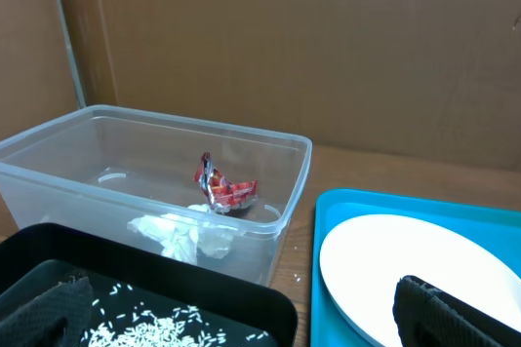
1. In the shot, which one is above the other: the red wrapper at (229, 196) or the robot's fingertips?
the red wrapper at (229, 196)
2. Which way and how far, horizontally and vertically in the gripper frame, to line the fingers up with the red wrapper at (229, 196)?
1.6 cm left, 9.9 cm down
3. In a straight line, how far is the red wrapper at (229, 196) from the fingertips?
25.0 cm
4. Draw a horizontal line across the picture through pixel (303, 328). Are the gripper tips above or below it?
above
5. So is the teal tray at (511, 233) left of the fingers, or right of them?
right
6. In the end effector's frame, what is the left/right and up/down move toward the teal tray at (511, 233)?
33.4 cm right, 16.5 cm down
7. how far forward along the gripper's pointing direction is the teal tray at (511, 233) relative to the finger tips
25.1 cm
